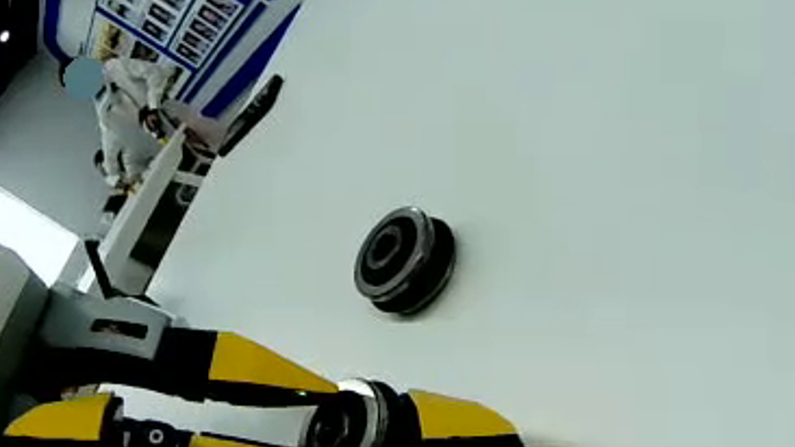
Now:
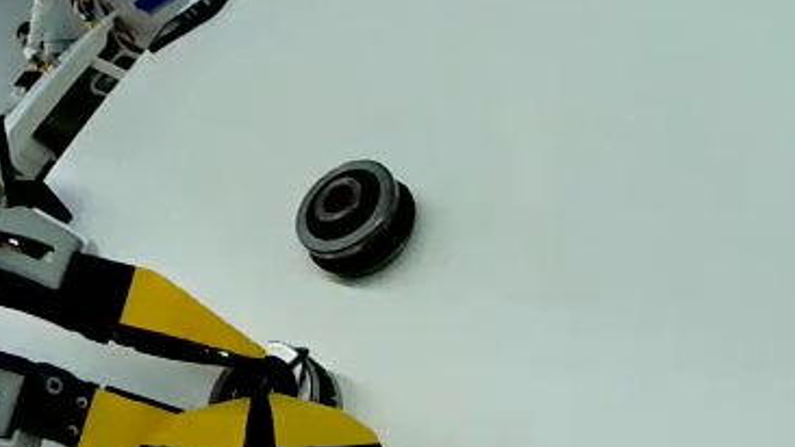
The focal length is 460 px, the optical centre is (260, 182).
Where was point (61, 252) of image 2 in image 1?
[154, 329]
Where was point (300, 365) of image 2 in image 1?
[372, 396]
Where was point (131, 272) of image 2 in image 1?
[215, 336]
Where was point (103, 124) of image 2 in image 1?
[189, 232]
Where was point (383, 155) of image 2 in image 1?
[424, 199]
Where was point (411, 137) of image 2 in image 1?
[445, 176]
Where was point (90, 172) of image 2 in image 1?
[184, 280]
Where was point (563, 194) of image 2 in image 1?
[578, 185]
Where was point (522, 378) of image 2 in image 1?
[565, 365]
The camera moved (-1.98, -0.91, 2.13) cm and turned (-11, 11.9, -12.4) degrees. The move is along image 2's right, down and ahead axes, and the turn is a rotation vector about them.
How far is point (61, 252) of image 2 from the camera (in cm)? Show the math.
Match in image 1: (154, 329)
Lens distortion: too large to triangulate
Estimated depth ≈ 13.8 cm
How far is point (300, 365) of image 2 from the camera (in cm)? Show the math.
Match in image 1: (372, 396)
Lens distortion: too large to triangulate
Estimated depth ≈ 13.2 cm
